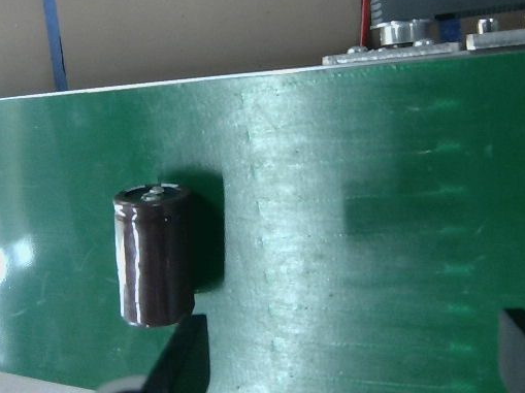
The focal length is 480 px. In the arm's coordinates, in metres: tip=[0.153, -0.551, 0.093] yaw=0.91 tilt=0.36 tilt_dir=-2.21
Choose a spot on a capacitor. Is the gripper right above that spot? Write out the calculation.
Capacitor: at (153, 217)
Where the gripper would land: (369, 292)
Offset right in the image ≈ -0.081 m
Offset up in the image ≈ 0.029 m
Image right, in the arm's axes = (cos(yaw), sin(yaw)) = (cos(0.91), sin(0.91)) = (0.614, 0.790)
Image up, in the arm's axes = (-sin(yaw), cos(yaw)) = (-0.790, 0.614)
Move = offset right × image right + offset up × image up = -0.081 × (0.614, 0.790) + 0.029 × (-0.790, 0.614) = (-0.073, -0.046) m
New position = tip + move = (0.153, -0.551) + (-0.073, -0.046) = (0.080, -0.597) m
Length of the move = √((-0.073)² + (-0.046)²) = 0.086 m
Lined up (within 0.02 m)? 0.086 ≥ 0.02, so no
